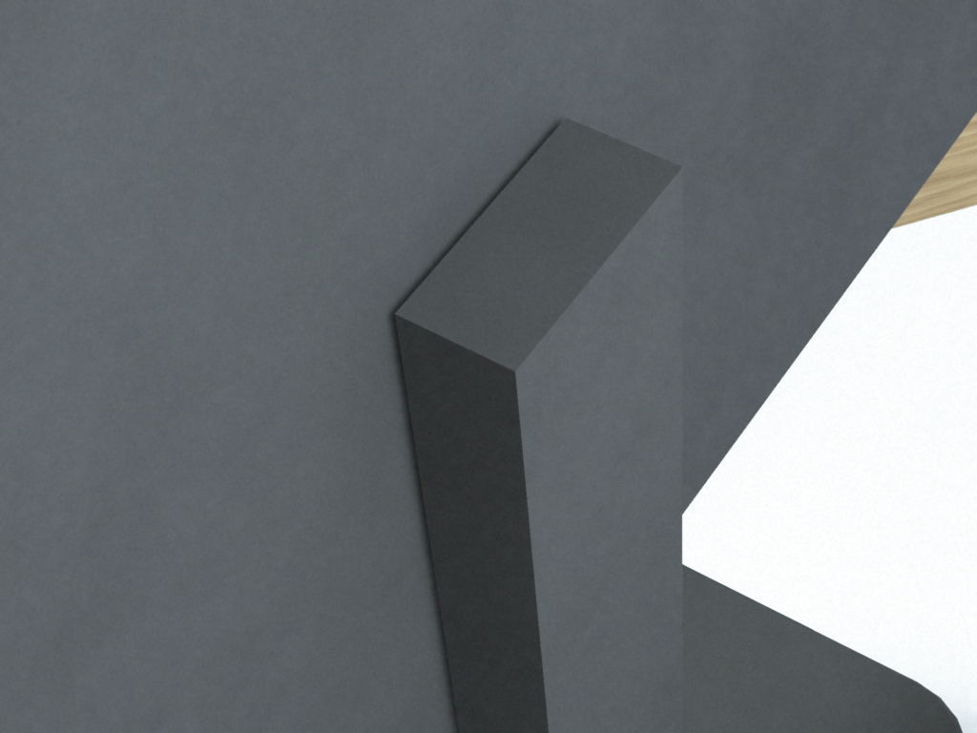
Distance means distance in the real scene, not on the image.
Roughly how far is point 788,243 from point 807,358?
0.175 m

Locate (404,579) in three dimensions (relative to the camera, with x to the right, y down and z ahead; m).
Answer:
(-0.017, 0.042, 0.445)

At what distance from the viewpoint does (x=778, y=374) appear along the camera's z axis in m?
0.603

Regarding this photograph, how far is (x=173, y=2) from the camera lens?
0.300 m

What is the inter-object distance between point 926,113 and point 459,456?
0.848 feet

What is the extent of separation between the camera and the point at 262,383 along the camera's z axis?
1.193 feet

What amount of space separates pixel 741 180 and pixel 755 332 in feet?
0.213

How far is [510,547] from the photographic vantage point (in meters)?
0.426

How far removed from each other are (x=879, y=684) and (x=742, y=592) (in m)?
0.054

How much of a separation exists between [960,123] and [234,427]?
0.352 metres

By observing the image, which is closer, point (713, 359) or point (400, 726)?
point (400, 726)

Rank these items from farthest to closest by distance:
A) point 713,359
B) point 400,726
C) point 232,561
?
1. point 713,359
2. point 400,726
3. point 232,561

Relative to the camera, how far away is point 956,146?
1.758 metres

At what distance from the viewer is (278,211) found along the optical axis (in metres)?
0.346

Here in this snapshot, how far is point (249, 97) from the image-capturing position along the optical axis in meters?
0.326

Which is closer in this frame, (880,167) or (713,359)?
(713,359)

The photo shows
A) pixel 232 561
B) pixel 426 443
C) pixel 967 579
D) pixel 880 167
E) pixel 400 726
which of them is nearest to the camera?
pixel 232 561

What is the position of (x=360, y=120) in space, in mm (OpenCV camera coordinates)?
(-20, -39, 356)

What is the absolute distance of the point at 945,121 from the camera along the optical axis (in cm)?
64.1

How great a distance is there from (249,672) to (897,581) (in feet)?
1.057

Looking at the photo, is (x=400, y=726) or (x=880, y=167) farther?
(x=880, y=167)

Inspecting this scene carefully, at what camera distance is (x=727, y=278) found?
53.6 centimetres

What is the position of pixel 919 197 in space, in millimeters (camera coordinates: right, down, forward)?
(329, -130, 1727)
